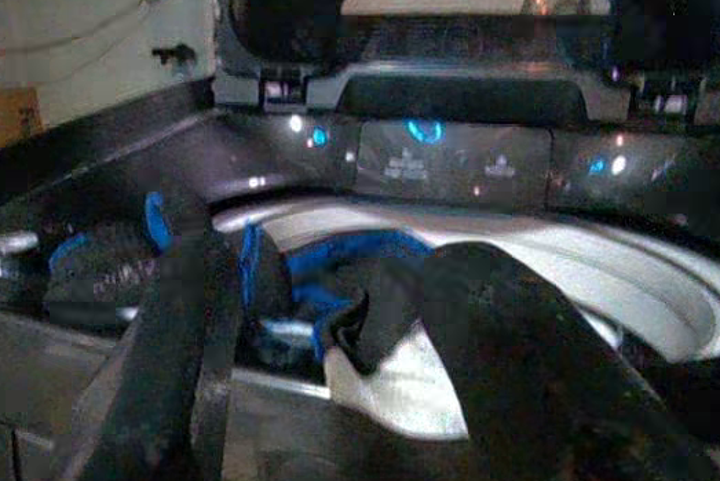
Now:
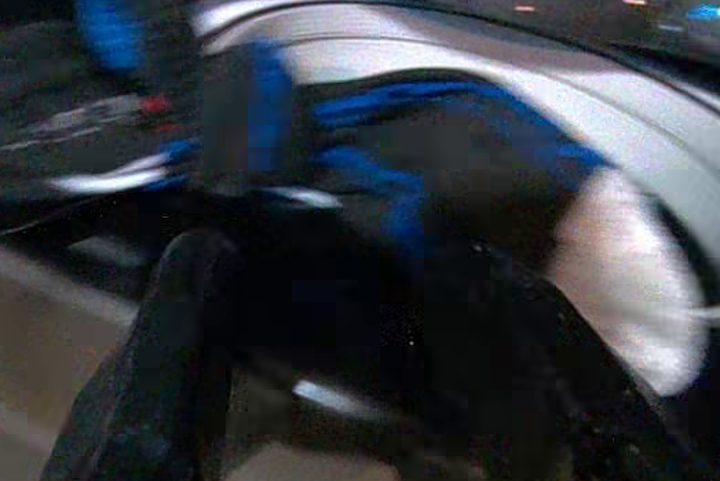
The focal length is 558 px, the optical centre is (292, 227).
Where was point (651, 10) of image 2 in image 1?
[557, 182]
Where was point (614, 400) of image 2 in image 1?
on the gripper
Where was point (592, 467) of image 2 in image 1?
on the gripper
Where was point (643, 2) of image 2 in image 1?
[549, 177]
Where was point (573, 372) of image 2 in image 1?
on the gripper
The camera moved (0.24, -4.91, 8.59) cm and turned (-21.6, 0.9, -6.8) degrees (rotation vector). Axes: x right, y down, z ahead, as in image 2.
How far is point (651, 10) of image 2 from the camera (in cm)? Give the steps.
In image 1: (557, 182)
Lens distortion: small
Corrected for the turn = (557, 182) rotated by (21.6, -0.9, 6.8) degrees = (589, -10)
Parallax in x = 589 − 651 = -62 px
Pixels from centre = 589 − 292 = 297 px
Depth = (focal length × move right − pixels from centre × move ahead) / parallax = (558 × 0.24 − 297 × 8.59) / (-62) = (133.92 − 2551.23) / (-62) = -2417.31 / (-62) = 39.0 cm
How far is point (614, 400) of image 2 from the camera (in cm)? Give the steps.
In image 1: it moves with the camera, so can't triangulate
Depth ≈ 6.0 cm
